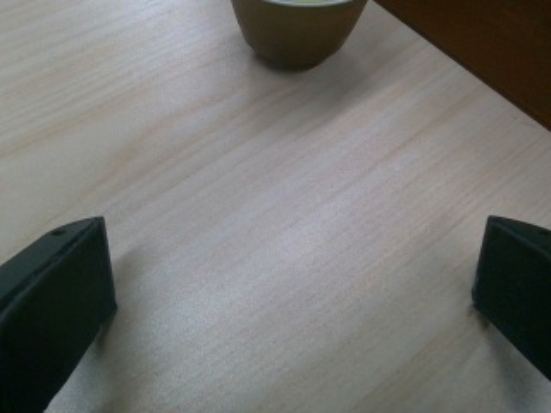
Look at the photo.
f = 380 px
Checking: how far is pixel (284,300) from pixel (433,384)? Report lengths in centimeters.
4.2
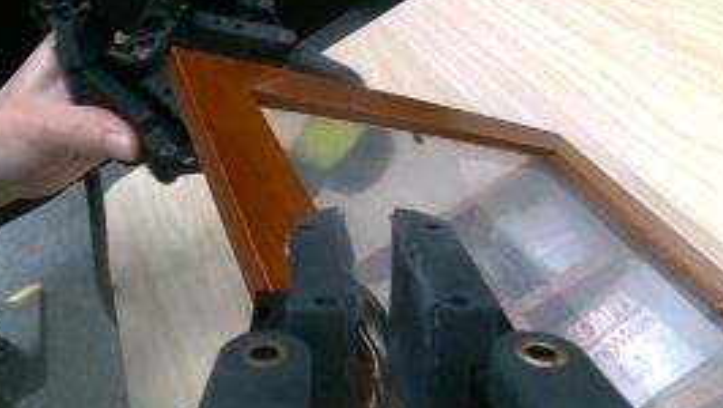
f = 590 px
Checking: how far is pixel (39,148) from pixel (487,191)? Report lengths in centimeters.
20.7
